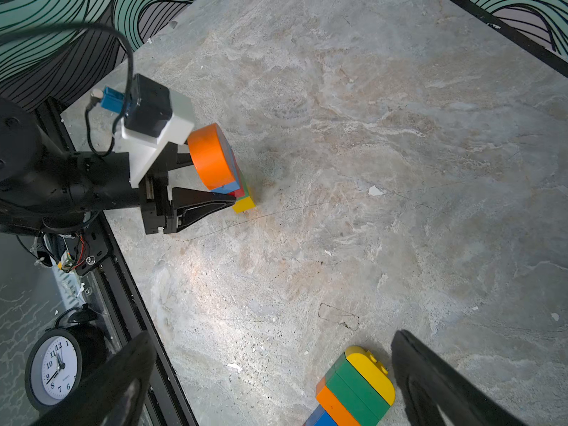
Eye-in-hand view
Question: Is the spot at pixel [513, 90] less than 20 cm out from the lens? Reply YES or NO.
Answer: NO

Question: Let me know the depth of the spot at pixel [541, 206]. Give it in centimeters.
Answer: Estimated at 34.1 cm.

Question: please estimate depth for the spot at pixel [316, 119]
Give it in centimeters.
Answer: 41.5 cm.

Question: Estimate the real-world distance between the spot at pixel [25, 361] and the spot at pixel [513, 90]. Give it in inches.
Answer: Best guess: 34.9 in.

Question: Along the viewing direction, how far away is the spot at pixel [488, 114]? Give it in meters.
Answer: 0.378 m from the camera.

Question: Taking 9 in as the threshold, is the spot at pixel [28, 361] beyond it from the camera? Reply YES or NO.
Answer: YES

